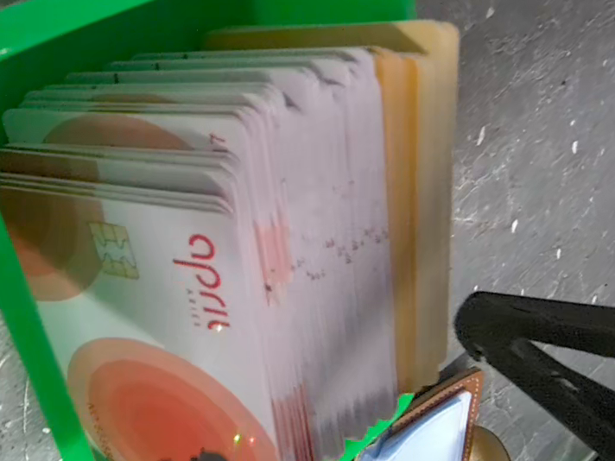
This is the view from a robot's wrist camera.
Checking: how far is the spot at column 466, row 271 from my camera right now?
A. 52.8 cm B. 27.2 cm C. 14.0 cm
B
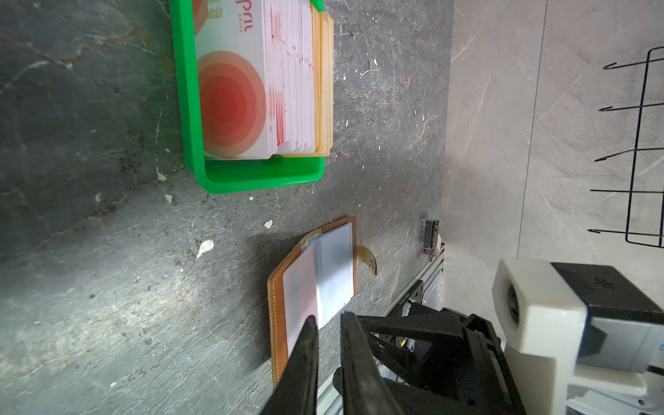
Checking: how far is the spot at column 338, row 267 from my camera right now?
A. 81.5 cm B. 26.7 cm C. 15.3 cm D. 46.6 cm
B
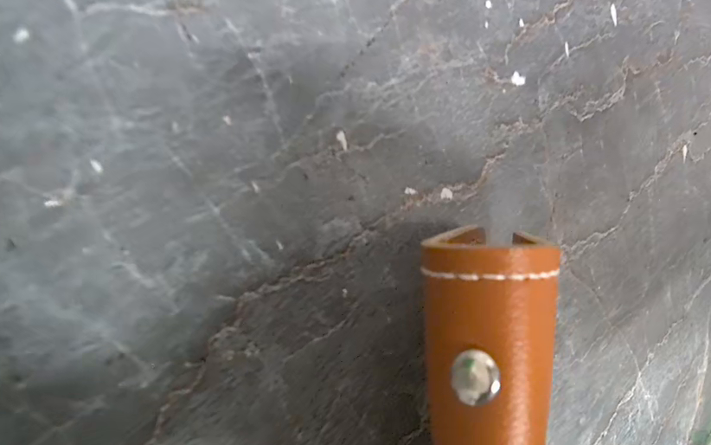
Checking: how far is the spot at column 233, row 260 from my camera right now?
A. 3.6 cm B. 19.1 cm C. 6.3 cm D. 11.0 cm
D
